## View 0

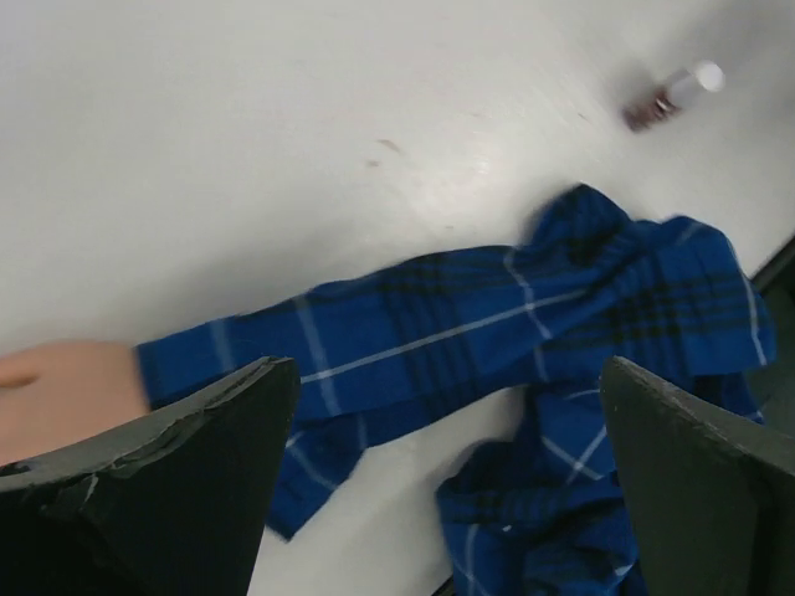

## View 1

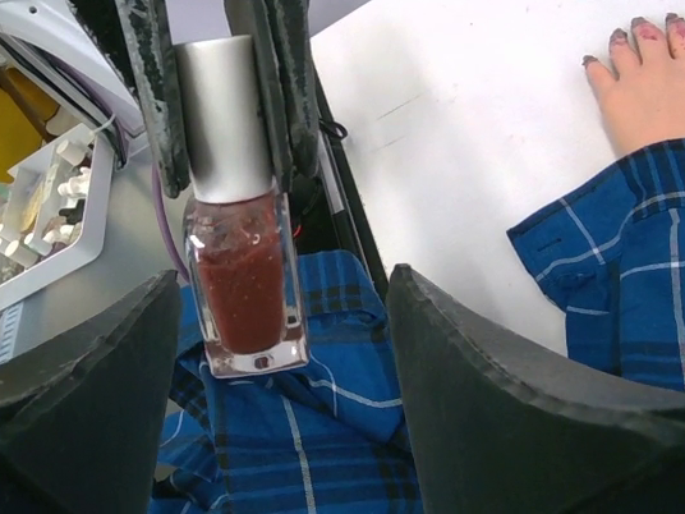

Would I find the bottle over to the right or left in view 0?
right

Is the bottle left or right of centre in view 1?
left

